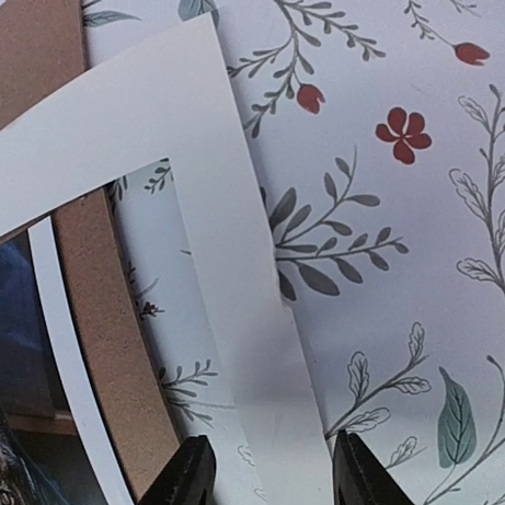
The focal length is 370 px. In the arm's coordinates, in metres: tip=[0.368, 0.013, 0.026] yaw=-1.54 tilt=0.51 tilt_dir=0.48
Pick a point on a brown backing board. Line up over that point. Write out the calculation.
Brown backing board: at (24, 54)
Where the gripper would land: (283, 425)
Offset right in the picture ≈ -0.121 m
Offset up in the picture ≈ 0.156 m
Picture right, in the arm's axes = (cos(yaw), sin(yaw)) = (cos(-1.54), sin(-1.54)) = (0.031, -1.000)
Picture up, in the arm's axes = (-sin(yaw), cos(yaw)) = (1.000, 0.031)
Move = offset right · picture right + offset up · picture up = -0.121 · (0.031, -1.000) + 0.156 · (1.000, 0.031) = (0.152, 0.126) m
New position = tip + move = (0.368, 0.013) + (0.152, 0.126) = (0.520, 0.139) m
Distance to move = √(0.152² + 0.126²) = 0.197 m
Lined up before moving (within 0.02 m)? 0.197 ≥ 0.02, so no
